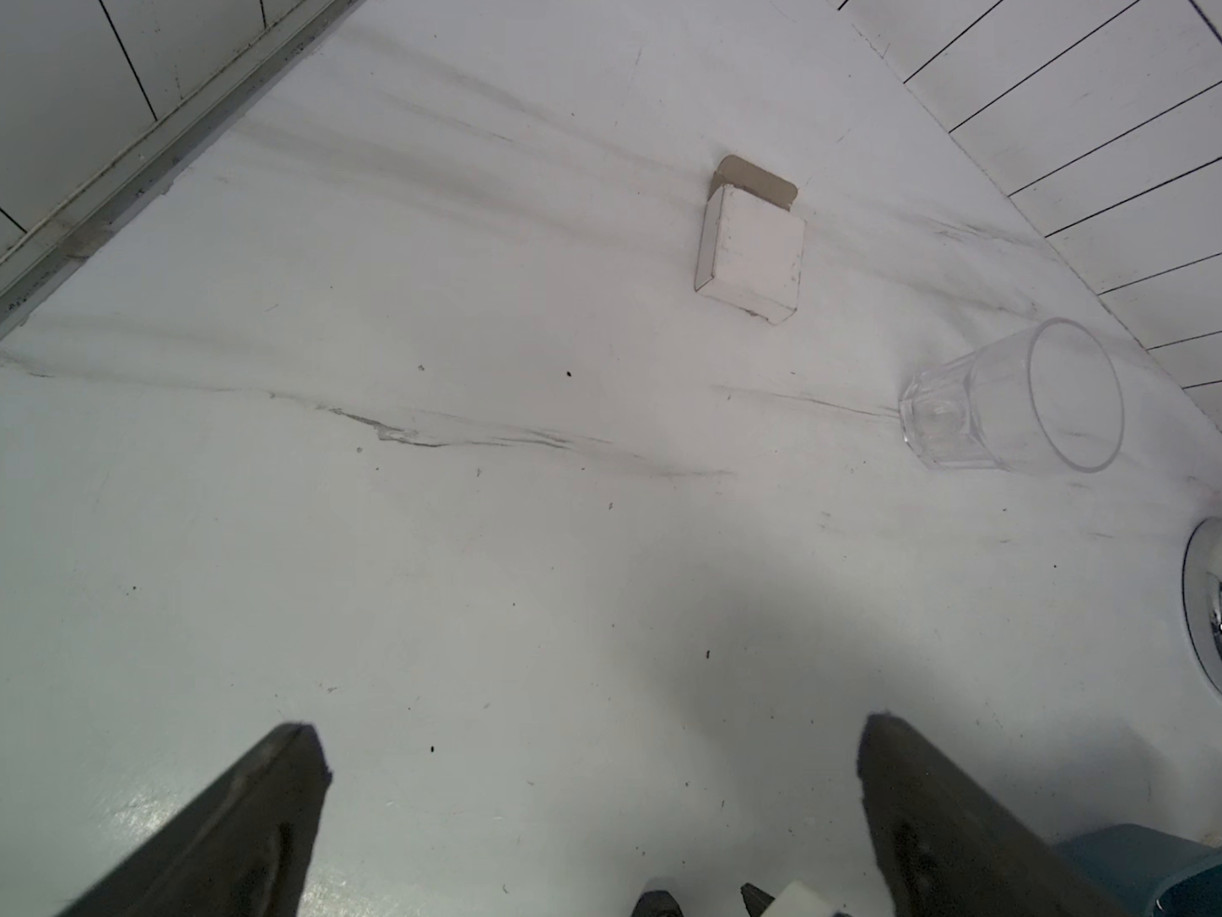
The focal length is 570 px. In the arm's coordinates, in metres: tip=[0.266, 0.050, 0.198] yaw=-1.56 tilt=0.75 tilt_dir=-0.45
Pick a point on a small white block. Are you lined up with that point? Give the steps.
Small white block: at (751, 246)
Where the gripper would land if lowered vertically: (414, 612)
Error right in the picture ≈ 0.185 m
Error up in the picture ≈ 0.192 m
Picture right, in the arm's axes = (cos(yaw), sin(yaw)) = (cos(-1.56), sin(-1.56)) = (0.011, -1.000)
Picture up, in the arm's axes = (-sin(yaw), cos(yaw)) = (1.000, 0.011)
Move = error right × picture right + error up × picture up = 0.185 × (0.011, -1.000) + 0.192 × (1.000, 0.011) = (0.194, -0.183) m
New position = tip + move = (0.266, 0.050) + (0.194, -0.183) = (0.460, -0.133) m
Length of the move = √(0.194² + (-0.183)²) = 0.267 m
Lined up (within 0.02 m)? 0.267 ≥ 0.02, so no
